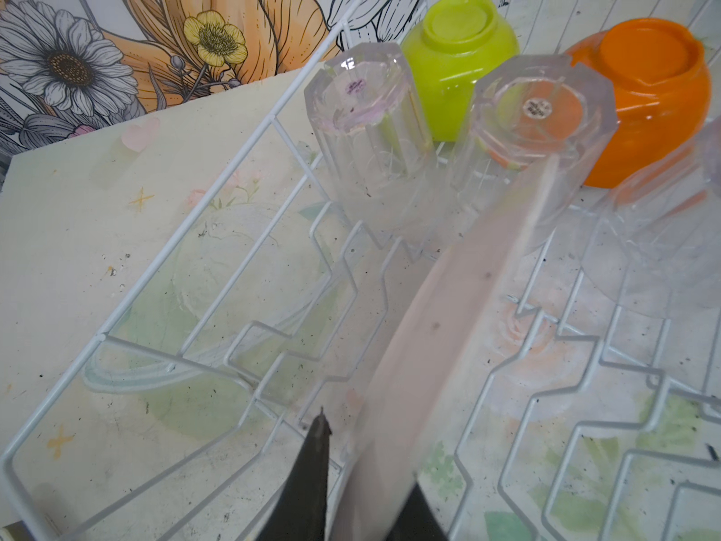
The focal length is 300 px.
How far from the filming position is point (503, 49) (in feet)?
0.73

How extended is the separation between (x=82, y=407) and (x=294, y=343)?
7.50 inches

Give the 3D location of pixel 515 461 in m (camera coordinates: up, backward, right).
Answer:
(-0.114, -0.201, 0.099)

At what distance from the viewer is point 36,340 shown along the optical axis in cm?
28.3

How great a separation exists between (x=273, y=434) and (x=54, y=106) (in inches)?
17.99

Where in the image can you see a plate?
(445, 318)

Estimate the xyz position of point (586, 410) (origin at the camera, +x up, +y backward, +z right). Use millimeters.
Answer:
(-84, -205, 146)

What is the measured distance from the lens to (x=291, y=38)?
0.34m

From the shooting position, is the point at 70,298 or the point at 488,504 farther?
the point at 70,298

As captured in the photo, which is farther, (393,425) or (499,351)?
(499,351)

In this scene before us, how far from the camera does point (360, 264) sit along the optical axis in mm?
261

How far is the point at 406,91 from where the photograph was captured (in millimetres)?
168

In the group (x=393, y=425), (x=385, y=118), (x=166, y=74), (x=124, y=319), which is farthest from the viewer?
(x=166, y=74)

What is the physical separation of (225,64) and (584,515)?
1.640ft

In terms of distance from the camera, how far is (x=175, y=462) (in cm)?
23.0

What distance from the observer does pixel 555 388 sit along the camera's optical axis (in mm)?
211

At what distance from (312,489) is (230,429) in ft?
0.64

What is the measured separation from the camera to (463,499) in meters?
0.20
